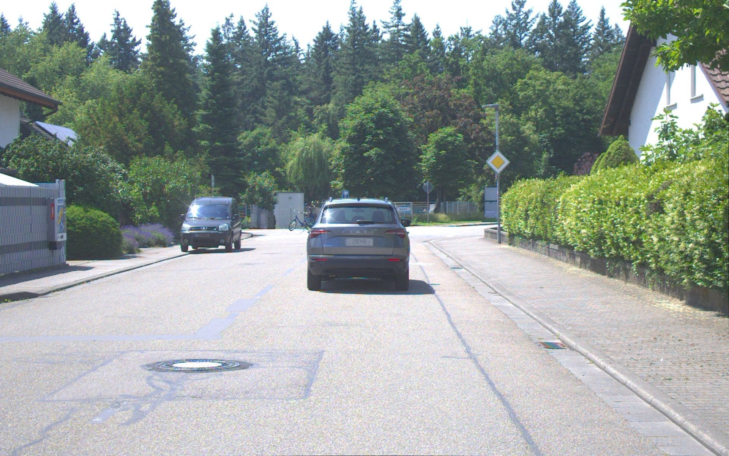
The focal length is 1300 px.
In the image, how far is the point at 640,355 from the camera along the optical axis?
501 inches

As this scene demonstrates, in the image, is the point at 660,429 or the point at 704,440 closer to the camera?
the point at 704,440

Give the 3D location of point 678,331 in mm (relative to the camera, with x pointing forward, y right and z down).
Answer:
(14951, 3636, 1228)

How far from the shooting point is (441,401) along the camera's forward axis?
32.7 ft

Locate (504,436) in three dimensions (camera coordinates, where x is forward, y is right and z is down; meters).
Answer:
(8.58, 0.94, 1.40)

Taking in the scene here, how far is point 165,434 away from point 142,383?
7.88ft

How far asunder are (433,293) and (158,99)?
42570 millimetres

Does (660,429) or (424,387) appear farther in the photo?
(424,387)

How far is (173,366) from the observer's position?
11763 mm

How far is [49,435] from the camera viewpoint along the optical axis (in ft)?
27.4

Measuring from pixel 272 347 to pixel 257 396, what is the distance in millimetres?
3426

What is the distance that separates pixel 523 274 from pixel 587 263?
7.29 ft

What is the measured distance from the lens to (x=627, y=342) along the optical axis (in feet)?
45.7

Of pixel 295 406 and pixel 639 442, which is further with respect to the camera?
pixel 295 406

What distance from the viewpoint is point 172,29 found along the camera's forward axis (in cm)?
6708

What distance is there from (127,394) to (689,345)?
20.4ft

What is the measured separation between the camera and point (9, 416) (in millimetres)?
9026

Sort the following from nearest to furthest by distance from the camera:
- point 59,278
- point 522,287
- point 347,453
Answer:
point 347,453 < point 522,287 < point 59,278

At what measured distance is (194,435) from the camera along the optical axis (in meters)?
8.32

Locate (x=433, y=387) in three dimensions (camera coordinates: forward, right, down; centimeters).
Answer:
(1064, 58, 133)

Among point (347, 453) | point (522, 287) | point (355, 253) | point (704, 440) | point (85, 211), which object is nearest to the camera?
point (347, 453)

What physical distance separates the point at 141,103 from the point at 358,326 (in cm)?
4840

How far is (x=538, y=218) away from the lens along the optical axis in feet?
118
